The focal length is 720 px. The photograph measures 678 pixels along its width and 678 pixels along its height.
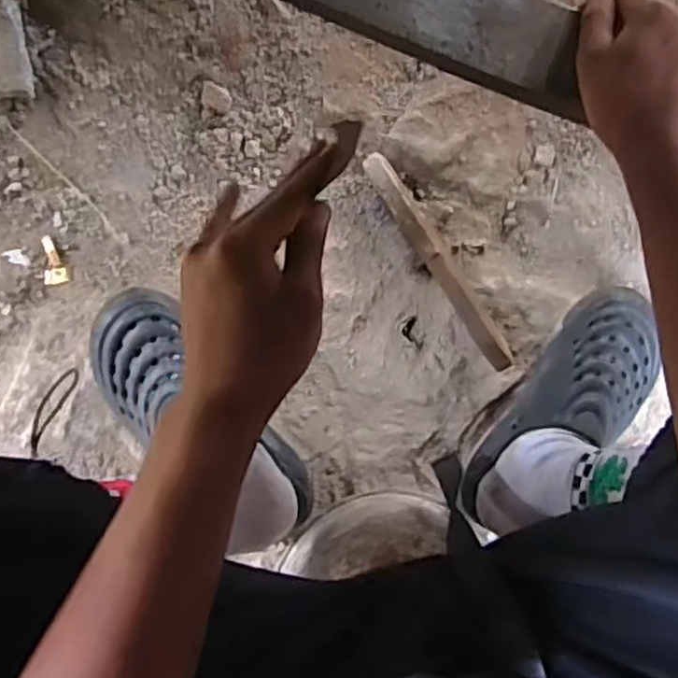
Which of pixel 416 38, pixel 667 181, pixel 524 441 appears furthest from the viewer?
pixel 524 441

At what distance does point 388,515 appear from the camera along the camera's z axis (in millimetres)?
697

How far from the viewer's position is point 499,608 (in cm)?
47.2

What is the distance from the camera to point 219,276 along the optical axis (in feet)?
1.226

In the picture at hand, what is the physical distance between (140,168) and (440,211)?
0.293 m

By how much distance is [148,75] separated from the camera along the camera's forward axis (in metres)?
0.700

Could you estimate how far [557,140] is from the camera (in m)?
0.687

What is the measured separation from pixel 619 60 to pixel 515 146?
28.6 centimetres

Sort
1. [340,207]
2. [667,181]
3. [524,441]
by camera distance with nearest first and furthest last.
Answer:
1. [667,181]
2. [524,441]
3. [340,207]

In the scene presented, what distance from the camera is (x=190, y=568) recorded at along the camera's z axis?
1.222 feet

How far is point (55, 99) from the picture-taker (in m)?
0.719

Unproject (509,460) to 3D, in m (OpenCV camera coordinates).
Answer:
(0.155, 0.110, 0.655)

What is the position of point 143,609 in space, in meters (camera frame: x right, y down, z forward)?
(-0.087, 0.122, 0.361)

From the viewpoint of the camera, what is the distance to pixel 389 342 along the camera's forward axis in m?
0.727

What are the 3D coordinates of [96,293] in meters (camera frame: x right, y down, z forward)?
(-0.232, -0.046, 0.738)

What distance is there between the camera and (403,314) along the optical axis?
28.30 inches

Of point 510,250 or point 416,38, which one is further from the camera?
point 510,250

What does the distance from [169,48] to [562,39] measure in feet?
1.311

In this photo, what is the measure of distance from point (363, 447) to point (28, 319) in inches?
13.67

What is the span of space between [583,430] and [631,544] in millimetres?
168

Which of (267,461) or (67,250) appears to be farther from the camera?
(67,250)

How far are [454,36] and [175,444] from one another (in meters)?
0.300
